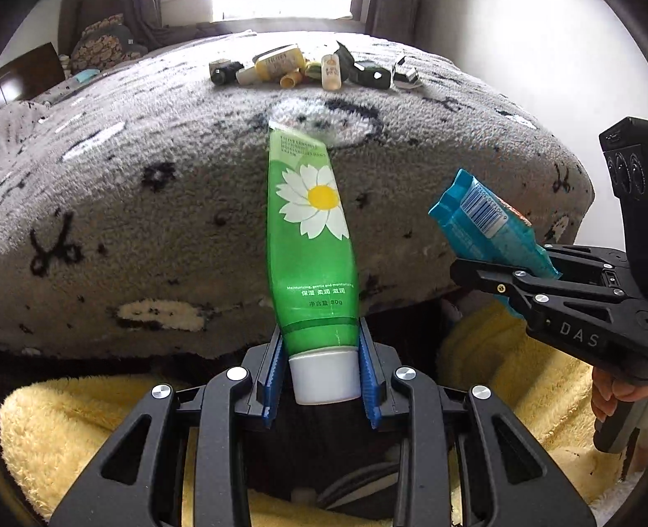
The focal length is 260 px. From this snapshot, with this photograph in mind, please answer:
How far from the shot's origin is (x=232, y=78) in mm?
231

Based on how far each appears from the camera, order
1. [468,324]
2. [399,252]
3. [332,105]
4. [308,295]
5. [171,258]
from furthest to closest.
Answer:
1. [468,324]
2. [399,252]
3. [332,105]
4. [171,258]
5. [308,295]

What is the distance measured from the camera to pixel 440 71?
1.400 feet

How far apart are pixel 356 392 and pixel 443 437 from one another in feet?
0.149

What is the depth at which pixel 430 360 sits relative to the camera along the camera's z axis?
0.472 m

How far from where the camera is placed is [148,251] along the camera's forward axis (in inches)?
5.87

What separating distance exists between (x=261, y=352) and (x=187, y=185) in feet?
0.394

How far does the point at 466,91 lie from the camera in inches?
13.32

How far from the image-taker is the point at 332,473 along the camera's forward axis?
1.173ft

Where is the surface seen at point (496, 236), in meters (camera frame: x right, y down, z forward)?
(0.098, -0.015, 0.121)

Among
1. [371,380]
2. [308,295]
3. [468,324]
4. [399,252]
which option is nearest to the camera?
[371,380]

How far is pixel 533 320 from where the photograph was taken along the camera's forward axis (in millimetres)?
83

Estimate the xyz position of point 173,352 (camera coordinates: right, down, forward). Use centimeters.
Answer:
(-17.2, 10.2, 24.3)

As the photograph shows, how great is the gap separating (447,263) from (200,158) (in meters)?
0.260

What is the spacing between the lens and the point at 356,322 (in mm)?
105

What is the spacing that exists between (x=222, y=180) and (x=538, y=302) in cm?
18.9

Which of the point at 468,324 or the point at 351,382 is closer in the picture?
the point at 351,382

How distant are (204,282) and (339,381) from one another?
0.137 metres

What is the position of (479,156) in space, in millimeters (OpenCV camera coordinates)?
(149, -102, 196)

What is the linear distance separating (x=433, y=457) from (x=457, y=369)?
42.8 cm

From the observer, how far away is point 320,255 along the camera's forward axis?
11.6 cm

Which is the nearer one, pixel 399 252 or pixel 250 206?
pixel 250 206

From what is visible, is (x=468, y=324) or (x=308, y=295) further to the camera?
(x=468, y=324)
